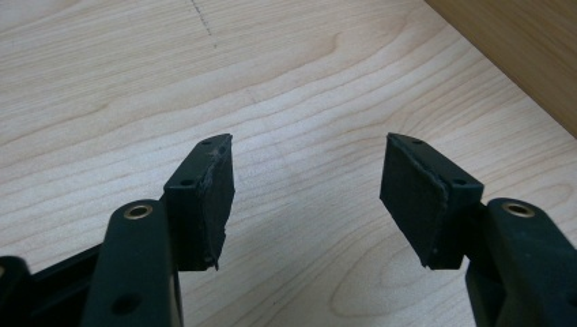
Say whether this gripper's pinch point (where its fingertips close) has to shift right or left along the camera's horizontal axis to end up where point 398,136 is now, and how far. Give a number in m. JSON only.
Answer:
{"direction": "right", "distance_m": 0.032}

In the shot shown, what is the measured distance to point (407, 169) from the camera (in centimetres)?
9.1

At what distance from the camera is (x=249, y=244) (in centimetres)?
11.9

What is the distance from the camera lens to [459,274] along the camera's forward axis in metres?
0.117

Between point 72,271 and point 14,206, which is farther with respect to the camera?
point 14,206

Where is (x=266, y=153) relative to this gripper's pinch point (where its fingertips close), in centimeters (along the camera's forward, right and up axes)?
(3.1, -1.5, 0.0)

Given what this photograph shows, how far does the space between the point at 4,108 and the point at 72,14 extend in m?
0.072

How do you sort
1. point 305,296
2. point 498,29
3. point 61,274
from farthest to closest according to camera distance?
point 498,29 > point 305,296 > point 61,274

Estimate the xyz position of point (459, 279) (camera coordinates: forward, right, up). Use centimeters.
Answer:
(11.6, 6.7, -4.6)

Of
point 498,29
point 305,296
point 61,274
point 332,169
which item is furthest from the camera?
point 498,29

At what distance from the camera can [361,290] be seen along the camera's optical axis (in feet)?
0.368

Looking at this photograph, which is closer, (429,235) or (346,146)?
(429,235)

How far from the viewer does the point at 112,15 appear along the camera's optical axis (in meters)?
0.178

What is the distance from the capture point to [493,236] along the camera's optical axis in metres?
0.066

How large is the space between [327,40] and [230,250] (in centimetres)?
13.1

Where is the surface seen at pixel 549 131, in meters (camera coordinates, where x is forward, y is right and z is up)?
(0.151, 0.134, 0.017)

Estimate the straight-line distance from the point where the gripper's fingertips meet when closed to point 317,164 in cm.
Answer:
3.1

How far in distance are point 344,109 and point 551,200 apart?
0.338ft

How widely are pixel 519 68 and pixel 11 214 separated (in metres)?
0.252

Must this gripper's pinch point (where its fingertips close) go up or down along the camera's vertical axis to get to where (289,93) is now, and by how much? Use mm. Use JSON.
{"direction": "up", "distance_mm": 32}

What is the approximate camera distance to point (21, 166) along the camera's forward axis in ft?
0.424

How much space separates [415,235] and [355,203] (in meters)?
0.043

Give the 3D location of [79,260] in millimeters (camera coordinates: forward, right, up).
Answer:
(66, -47, -22)

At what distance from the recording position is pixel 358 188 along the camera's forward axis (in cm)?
13.2

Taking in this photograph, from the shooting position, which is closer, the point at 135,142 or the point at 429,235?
the point at 429,235

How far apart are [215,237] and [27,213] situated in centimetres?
9.3

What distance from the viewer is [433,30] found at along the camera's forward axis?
0.602 feet
